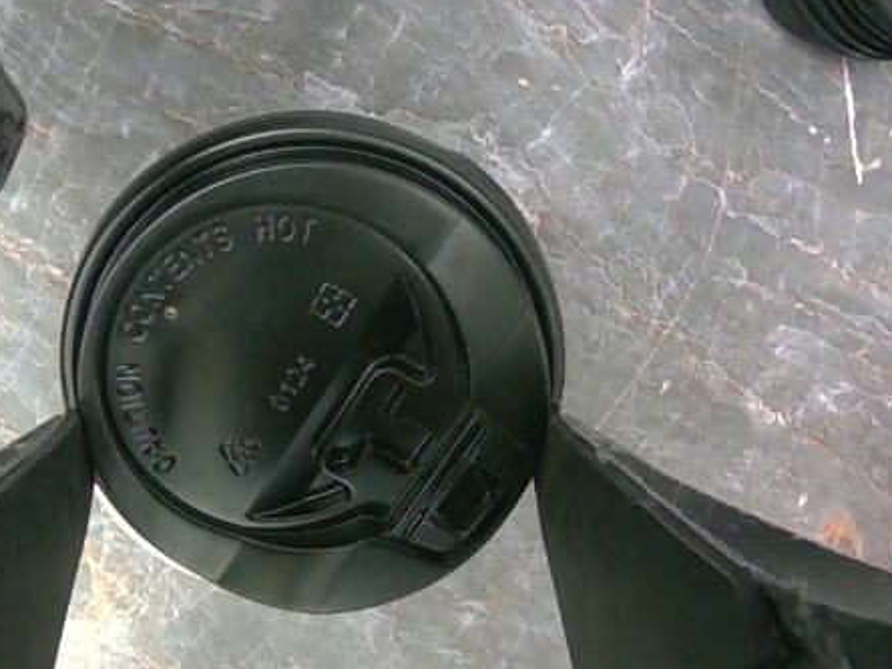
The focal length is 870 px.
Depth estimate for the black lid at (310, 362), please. I'd estimate 14.3 cm.
